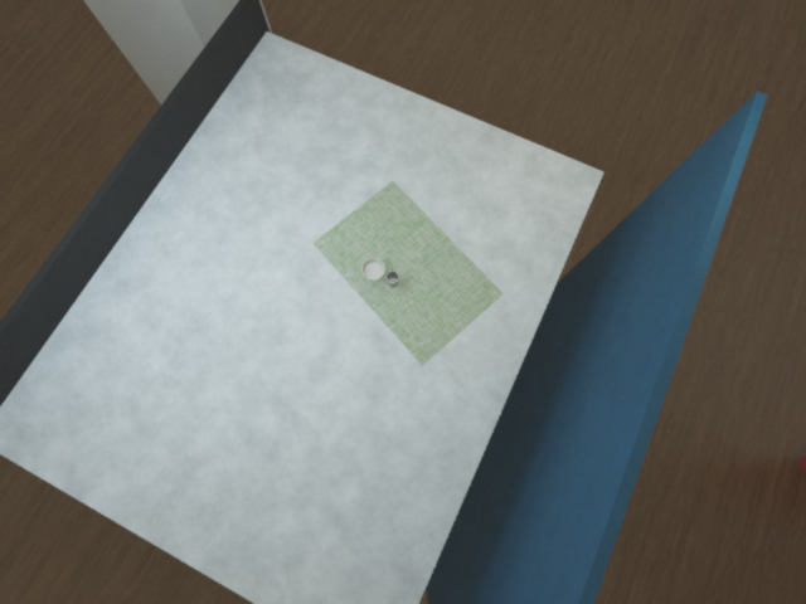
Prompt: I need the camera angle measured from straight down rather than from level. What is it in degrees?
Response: 15 deg

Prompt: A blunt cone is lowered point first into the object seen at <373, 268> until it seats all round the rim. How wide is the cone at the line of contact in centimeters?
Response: 6 cm

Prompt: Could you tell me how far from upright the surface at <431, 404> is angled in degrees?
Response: 90 deg

